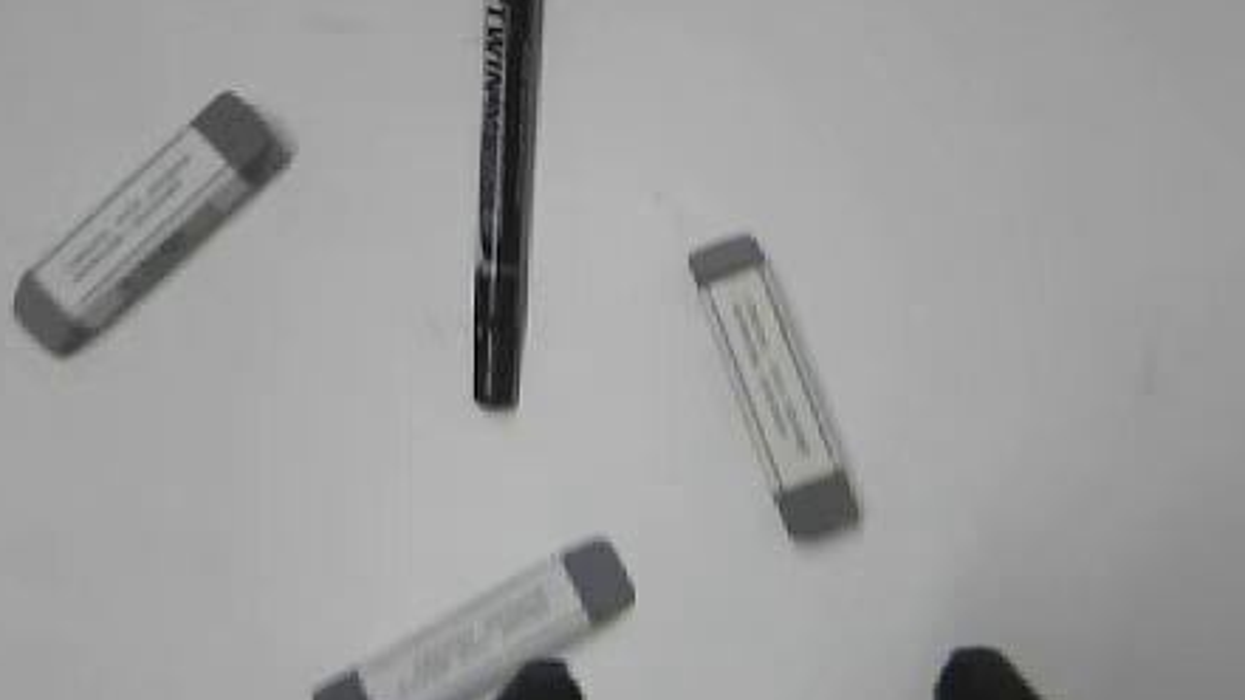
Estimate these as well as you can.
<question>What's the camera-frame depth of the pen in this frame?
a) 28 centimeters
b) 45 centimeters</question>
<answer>a) 28 centimeters</answer>
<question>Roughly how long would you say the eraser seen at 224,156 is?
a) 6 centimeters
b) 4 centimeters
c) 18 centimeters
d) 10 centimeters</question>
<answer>a) 6 centimeters</answer>
